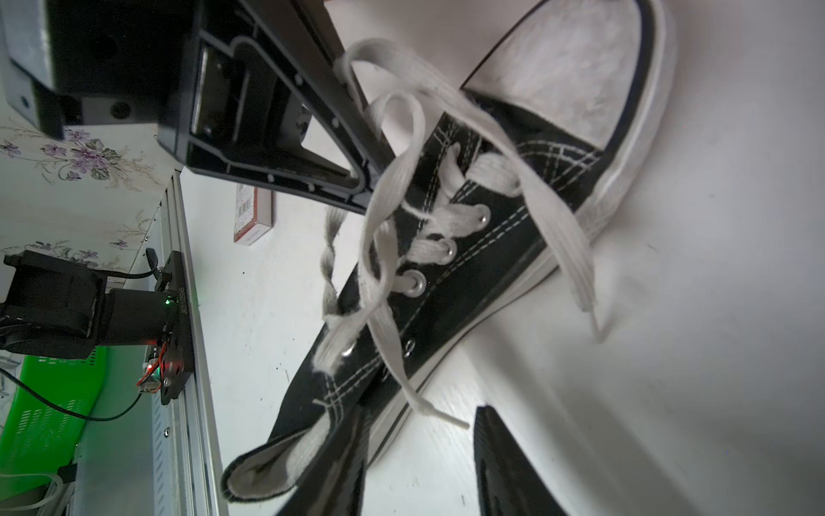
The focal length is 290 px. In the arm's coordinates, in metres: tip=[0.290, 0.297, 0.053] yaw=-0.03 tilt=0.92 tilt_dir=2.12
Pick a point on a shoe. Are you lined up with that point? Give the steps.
Shoe: pixel (494, 201)
Going straight down, the gripper lands at: (476, 399)
Offset right in the picture ≈ 0.029 m
Offset up in the picture ≈ 0.068 m
Picture right, in the arm's axes = (cos(yaw), sin(yaw)) = (cos(-0.03), sin(-0.03)) = (1.000, -0.030)
Picture up, in the arm's axes = (-sin(yaw), cos(yaw)) = (0.030, 1.000)
Move = offset right × picture right + offset up × picture up = 0.029 × (1.000, -0.030) + 0.068 × (0.030, 1.000) = (0.031, 0.067) m
New position = tip + move = (0.290, 0.297) + (0.031, 0.067) = (0.321, 0.364) m
Distance to move = √(0.031² + 0.067²) = 0.074 m
Lined up (within 0.02 m)? 0.074 ≥ 0.02, so no
